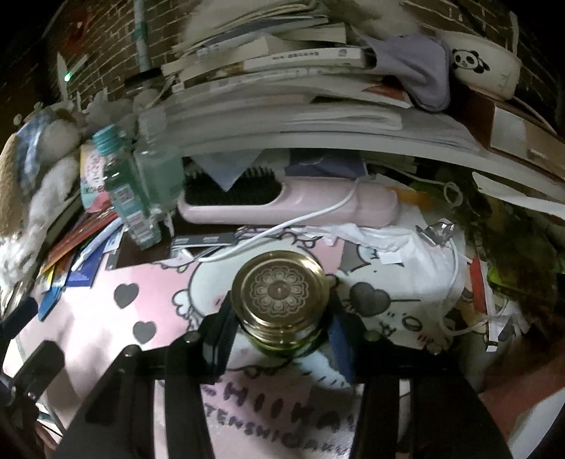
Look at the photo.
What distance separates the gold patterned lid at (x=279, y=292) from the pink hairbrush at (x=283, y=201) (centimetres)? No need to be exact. Around 9 cm.
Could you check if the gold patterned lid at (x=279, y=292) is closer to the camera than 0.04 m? nope
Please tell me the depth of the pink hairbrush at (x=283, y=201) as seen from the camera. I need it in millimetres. The pink hairbrush at (x=283, y=201) sits about 167 mm away.
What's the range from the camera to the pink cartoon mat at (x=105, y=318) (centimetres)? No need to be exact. About 13 cm from the camera.
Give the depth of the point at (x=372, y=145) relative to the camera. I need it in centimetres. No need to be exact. Depth: 14 cm.
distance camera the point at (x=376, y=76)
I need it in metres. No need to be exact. 0.16 m from the camera.
